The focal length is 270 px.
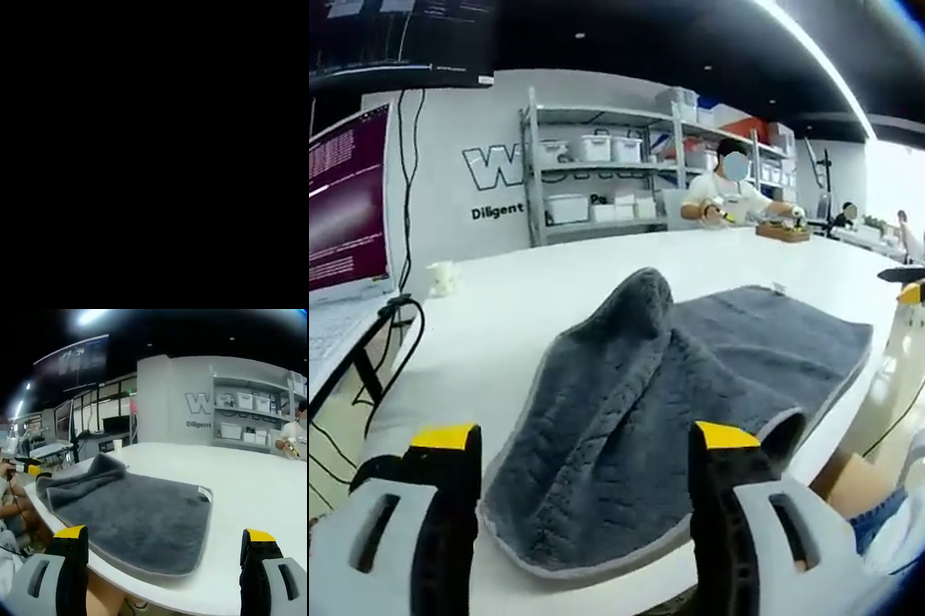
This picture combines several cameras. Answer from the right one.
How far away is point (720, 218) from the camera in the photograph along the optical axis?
5.483 ft

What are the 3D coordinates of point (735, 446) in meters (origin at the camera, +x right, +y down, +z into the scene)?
(0.046, 0.051, 0.085)

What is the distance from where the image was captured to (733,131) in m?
3.500

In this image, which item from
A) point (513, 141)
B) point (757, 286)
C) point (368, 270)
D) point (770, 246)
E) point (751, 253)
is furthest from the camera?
point (513, 141)

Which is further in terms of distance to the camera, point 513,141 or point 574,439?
point 513,141

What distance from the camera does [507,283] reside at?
67.9 cm

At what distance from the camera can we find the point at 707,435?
3.67 inches

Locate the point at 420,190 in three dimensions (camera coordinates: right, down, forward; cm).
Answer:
(-196.0, -122.0, 203.8)

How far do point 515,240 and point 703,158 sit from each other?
2.400 m

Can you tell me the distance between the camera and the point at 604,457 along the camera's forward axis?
0.653 ft

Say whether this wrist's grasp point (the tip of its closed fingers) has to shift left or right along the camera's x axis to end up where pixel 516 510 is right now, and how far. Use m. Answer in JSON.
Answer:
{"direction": "left", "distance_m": 0.049}

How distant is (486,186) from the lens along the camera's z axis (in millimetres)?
2344

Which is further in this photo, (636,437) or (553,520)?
(636,437)

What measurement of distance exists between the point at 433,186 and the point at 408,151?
1.721ft

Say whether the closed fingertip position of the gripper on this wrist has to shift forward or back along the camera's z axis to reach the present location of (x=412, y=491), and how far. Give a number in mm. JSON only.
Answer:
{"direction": "back", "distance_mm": 77}

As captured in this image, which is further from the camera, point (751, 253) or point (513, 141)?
point (513, 141)

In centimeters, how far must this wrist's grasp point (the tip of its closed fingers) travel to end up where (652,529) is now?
11.2

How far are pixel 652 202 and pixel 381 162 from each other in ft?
9.595

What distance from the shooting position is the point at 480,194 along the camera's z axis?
92.40 inches

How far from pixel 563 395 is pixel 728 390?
0.169 metres

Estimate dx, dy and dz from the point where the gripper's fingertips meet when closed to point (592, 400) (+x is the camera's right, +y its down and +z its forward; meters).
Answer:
(-0.005, 0.044, 0.145)

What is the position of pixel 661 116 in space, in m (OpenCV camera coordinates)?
(0.541, -2.019, 2.344)

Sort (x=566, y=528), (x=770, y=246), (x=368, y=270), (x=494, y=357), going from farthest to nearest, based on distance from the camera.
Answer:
(x=770, y=246) → (x=494, y=357) → (x=368, y=270) → (x=566, y=528)

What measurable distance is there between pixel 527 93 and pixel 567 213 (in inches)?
60.43

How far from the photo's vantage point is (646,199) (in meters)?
2.824

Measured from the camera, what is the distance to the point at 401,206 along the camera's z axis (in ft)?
6.538

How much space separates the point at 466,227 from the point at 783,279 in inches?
108.41
